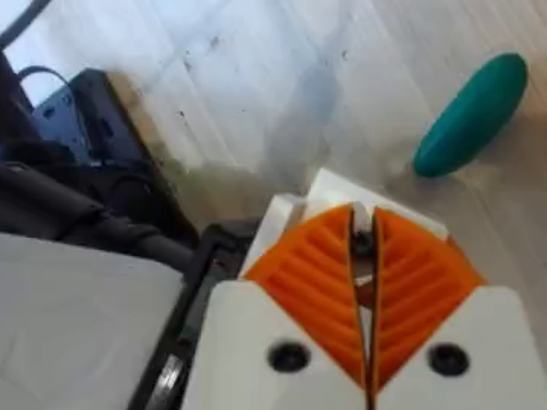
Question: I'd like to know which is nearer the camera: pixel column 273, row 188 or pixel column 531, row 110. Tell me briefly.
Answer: Pixel column 531, row 110 sits closer.

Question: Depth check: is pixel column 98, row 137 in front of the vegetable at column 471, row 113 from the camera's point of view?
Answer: Nope.

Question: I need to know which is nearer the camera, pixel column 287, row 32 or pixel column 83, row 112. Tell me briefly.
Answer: That would be pixel column 287, row 32.

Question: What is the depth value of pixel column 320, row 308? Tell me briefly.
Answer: 5.1 inches from the camera.

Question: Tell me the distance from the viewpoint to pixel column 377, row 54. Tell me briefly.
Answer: Maybe 14.1 inches.

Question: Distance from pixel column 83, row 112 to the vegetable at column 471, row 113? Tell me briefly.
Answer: Looks like 11.3 inches.

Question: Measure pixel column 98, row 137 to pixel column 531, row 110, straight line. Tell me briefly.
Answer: It's about 12.1 inches.

